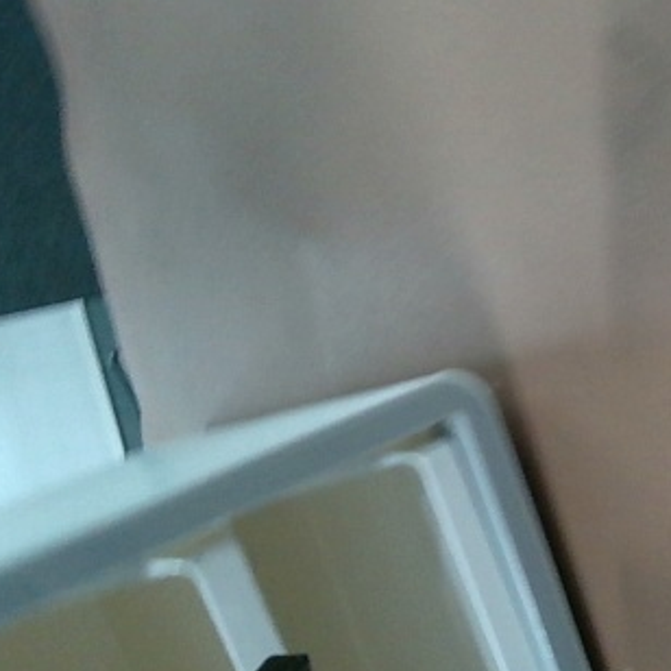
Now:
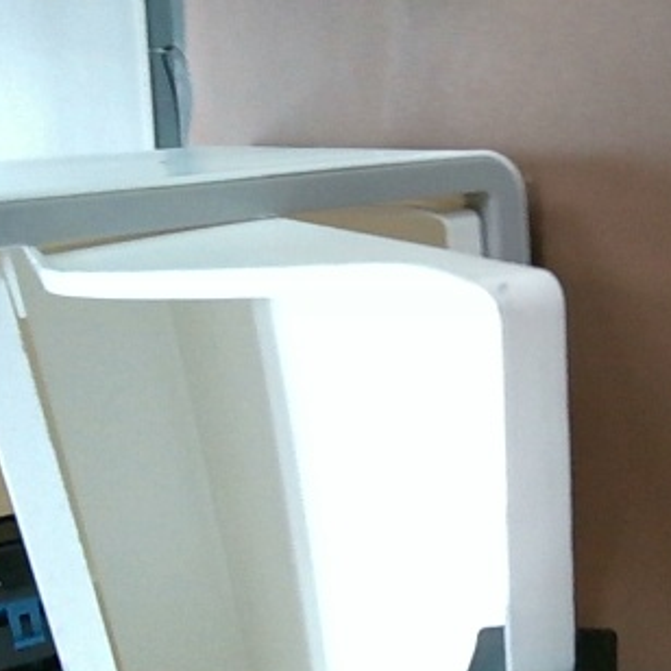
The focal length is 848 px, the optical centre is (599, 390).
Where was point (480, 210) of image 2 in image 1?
[451, 434]
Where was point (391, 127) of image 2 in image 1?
[338, 373]
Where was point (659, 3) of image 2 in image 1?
[579, 173]
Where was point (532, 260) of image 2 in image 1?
[522, 468]
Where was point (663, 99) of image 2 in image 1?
[613, 266]
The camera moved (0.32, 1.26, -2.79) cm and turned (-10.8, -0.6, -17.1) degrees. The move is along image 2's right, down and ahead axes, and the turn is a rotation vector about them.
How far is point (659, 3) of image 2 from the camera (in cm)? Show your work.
Same point in image 1: (579, 173)
Lens distortion: small
With the camera's turn undone = (579, 173) rotated by (10.8, 0.6, 17.1) degrees = (681, 0)
Disparity in x = 681 - 659 = 22 px
Pixels from centre = 681 - 599 = 82 px
Depth = (focal length · move right - pixels from centre · move ahead) / disparity = (848 · 0.32 - 82 · (-2.79)) / 22 = (271.36 - (-228.78)) / 22 = 500.14 / 22 = 22.7 cm
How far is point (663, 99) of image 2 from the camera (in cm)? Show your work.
Same point in image 1: (613, 266)
Lens distortion: small
With the camera's turn undone = (613, 266) rotated by (10.8, 0.6, 17.1) degrees = (685, 110)
Disparity in x = 685 - 663 = 22 px
Pixels from centre = 685 - 599 = 86 px
Depth = (focal length · move right - pixels from centre · move ahead) / disparity = (848 · 0.32 - 86 · (-2.79)) / 22 = (271.36 - (-239.94)) / 22 = 511.3 / 22 = 23.2 cm
